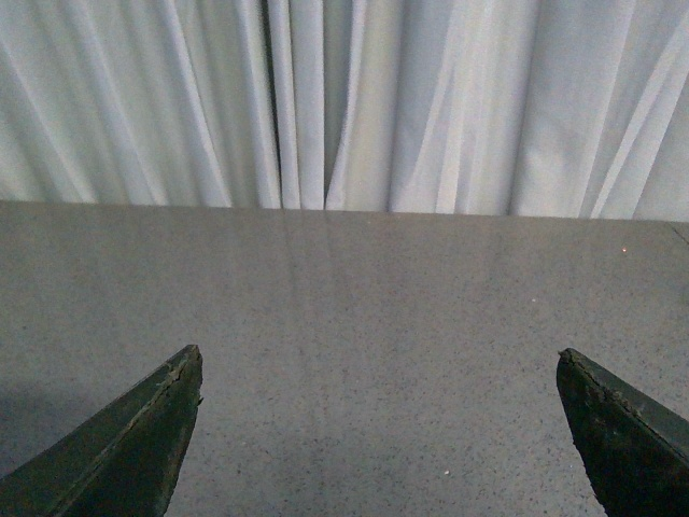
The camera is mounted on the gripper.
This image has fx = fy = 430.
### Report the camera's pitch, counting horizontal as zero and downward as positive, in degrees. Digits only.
32

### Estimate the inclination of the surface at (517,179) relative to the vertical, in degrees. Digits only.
6

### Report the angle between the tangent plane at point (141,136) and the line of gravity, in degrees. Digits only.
2

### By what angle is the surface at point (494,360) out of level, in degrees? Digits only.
0

